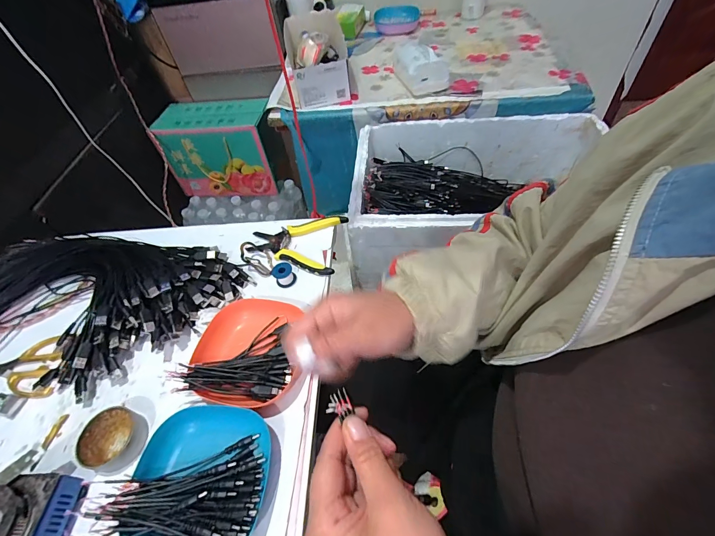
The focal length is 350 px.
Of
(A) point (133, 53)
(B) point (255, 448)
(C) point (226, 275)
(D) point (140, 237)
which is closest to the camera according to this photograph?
(B) point (255, 448)

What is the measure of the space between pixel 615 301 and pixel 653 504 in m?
0.104

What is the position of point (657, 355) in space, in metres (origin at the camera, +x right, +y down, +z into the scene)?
(0.168, 0.049, 0.195)

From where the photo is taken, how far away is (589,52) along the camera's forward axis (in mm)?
1297

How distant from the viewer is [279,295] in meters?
0.512

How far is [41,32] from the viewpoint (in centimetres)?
67.0

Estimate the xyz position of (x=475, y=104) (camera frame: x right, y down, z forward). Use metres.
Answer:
(0.261, -0.360, 0.765)

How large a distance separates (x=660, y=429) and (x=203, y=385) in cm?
40.9

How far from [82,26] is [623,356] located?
1.106 m

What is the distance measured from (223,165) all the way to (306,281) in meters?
0.683

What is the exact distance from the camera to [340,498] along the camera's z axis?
207 mm

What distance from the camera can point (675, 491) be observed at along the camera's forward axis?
0.567 feet

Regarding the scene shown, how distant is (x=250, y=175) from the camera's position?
1.047m

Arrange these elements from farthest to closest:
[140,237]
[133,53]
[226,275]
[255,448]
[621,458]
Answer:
[133,53] → [140,237] → [226,275] → [255,448] → [621,458]

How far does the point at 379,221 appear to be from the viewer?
0.609 m

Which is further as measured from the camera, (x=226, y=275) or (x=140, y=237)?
(x=140, y=237)

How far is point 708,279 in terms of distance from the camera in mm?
170

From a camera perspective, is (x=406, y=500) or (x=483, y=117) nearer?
(x=406, y=500)

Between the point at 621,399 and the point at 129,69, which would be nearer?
the point at 621,399

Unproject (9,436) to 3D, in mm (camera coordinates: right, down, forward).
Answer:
(-428, 207, 426)

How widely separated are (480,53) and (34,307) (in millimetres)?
1072

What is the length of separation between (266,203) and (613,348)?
1.022m

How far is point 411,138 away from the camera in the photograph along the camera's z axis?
80.4cm
